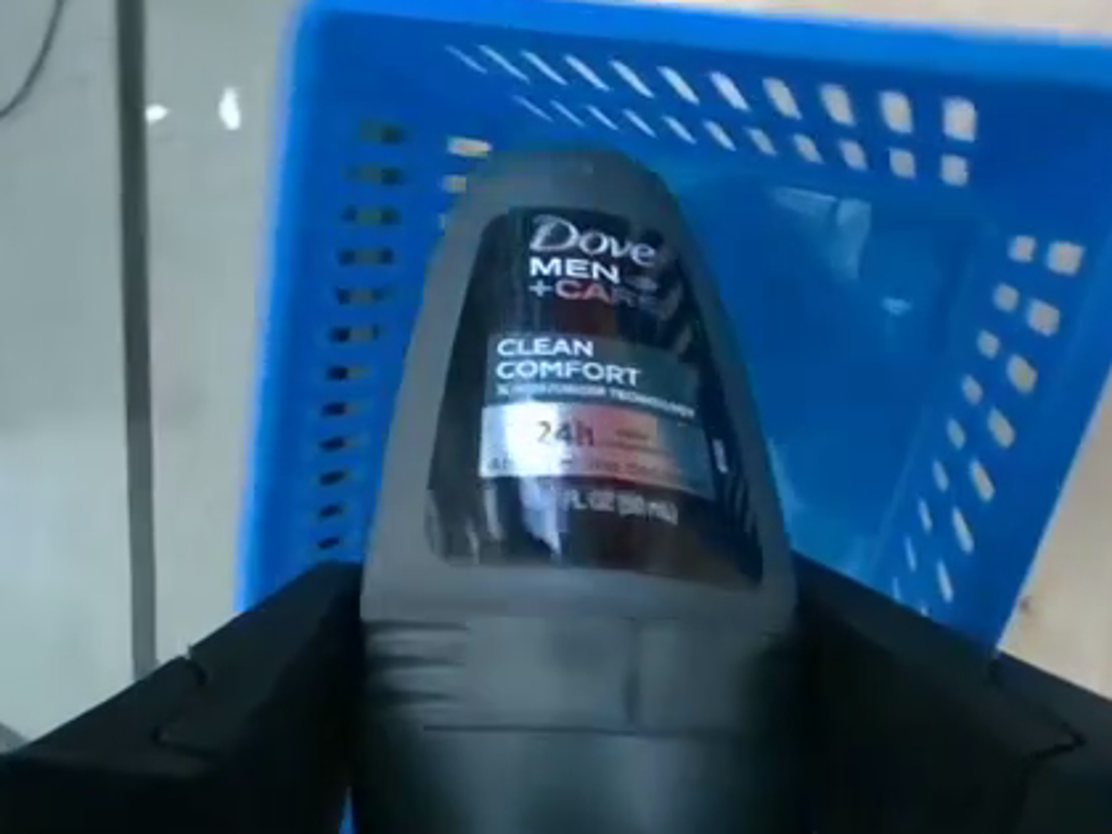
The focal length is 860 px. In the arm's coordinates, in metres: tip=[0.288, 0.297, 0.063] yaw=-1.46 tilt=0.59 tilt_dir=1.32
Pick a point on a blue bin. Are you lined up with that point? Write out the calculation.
Blue bin: pixel (996, 234)
Spot straight below the gripper: (552, 573)
Offset right in the image ≈ 0.045 m
Offset up in the image ≈ 0.043 m
Image right, in the arm's axes = (cos(yaw), sin(yaw)) = (cos(-1.46), sin(-1.46)) = (0.111, -0.994)
Image up, in the arm's axes = (-sin(yaw), cos(yaw)) = (0.994, 0.111)
Move = offset right · image right + offset up · image up = 0.045 · (0.111, -0.994) + 0.043 · (0.994, 0.111) = (0.048, -0.040) m
Target = tip + move = (0.288, 0.297) + (0.048, -0.040) = (0.336, 0.257) m
Distance to move = √(0.048² + (-0.040)²) = 0.062 m
Lined up (within 0.02 m)? 0.062 ≥ 0.02, so no
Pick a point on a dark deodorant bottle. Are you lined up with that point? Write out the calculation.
Dark deodorant bottle: pixel (578, 430)
Spot straight below the gripper: (552, 573)
Offset right in the image ≈ 0.011 m
Offset up in the image ≈ 0.022 m
Image right, in the arm's axes = (cos(yaw), sin(yaw)) = (cos(-1.46), sin(-1.46)) = (0.111, -0.994)
Image up, in the arm's axes = (-sin(yaw), cos(yaw)) = (0.994, 0.111)
Move = offset right · image right + offset up · image up = 0.011 · (0.111, -0.994) + 0.022 · (0.994, 0.111) = (0.023, -0.008) m
Target = tip + move = (0.288, 0.297) + (0.023, -0.008) = (0.311, 0.289) m
Distance to move = √(0.023² + (-0.008)²) = 0.024 m
Lined up (within 0.02 m)? 0.024 ≥ 0.02, so no
